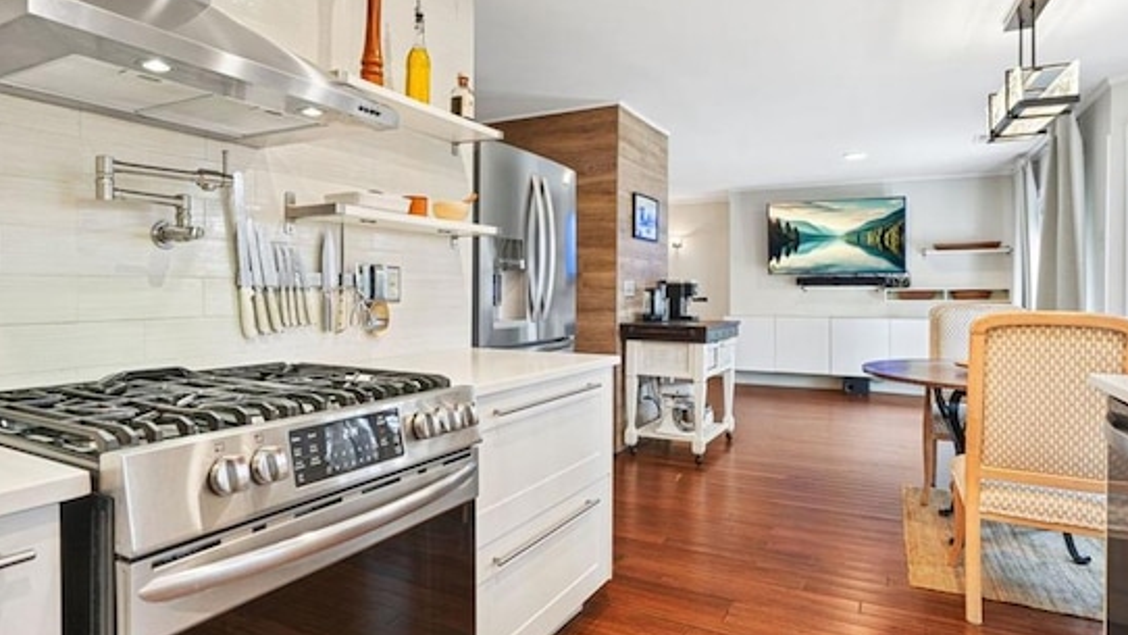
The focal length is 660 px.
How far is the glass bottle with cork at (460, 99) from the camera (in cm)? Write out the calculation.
Opposite edges: (463, 73), (461, 117)
Real size ≈ 15.9 cm
Size in the image = √((463 − 461)² + (117 − 73)²) = 44 px
Depth = focal length × real size / size in the image = 660 × 15.9 / 44 = 238.5 cm
